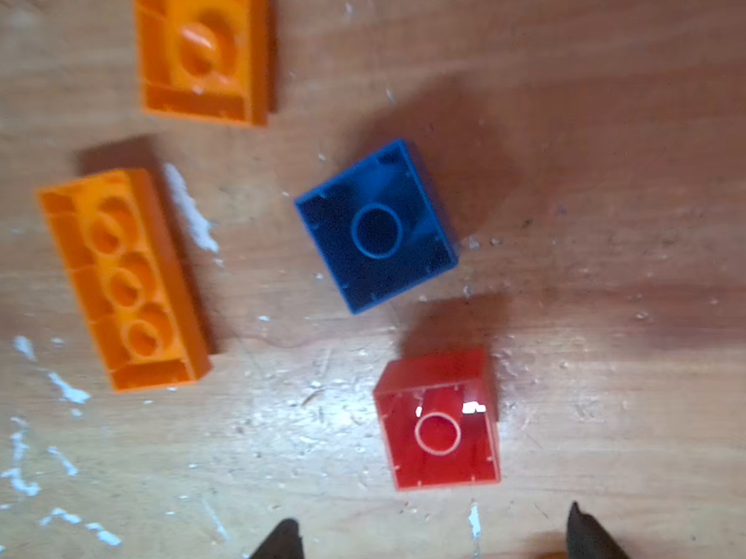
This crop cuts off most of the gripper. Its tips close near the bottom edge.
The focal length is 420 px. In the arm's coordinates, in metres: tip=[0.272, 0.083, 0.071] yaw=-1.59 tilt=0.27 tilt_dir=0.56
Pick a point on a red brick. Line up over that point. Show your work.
Red brick: pixel (437, 418)
Going straight down, the gripper lands at: (453, 458)
Offset right in the picture ≈ -0.005 m
Offset up in the picture ≈ 0.010 m
Picture right, in the arm's axes = (cos(yaw), sin(yaw)) = (cos(-1.59), sin(-1.59)) = (-0.019, -1.000)
Picture up, in the arm's axes = (-sin(yaw), cos(yaw)) = (1.000, -0.019)
Move = offset right · picture right + offset up · picture up = -0.005 · (-0.019, -1.000) + 0.010 · (1.000, -0.019) = (0.010, 0.005) m
New position = tip + move = (0.272, 0.083) + (0.010, 0.005) = (0.282, 0.088) m
Length of the move = √(0.010² + 0.005²) = 0.011 m
Lined up before the move (within 0.02 m)? 0.011 < 0.02, so yes
